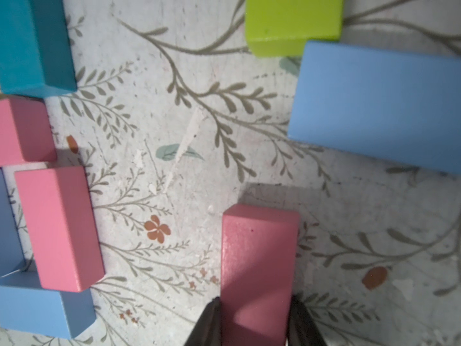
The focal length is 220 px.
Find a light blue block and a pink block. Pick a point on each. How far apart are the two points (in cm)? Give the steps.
Light blue block: at (27, 28), depth ≈ 9.2 cm
Pink block: at (259, 230), depth ≈ 7.9 cm
Difference in the image plane ≈ 12.6 cm
Depth difference = 9.2 − 7.9 = 1.3 cm
Distance = √(difference in the image plane² + depth difference²) = √(12.6² + 1.3²) = 12.7 cm
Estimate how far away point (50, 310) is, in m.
0.12
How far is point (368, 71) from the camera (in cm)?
6.4
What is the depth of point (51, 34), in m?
0.10
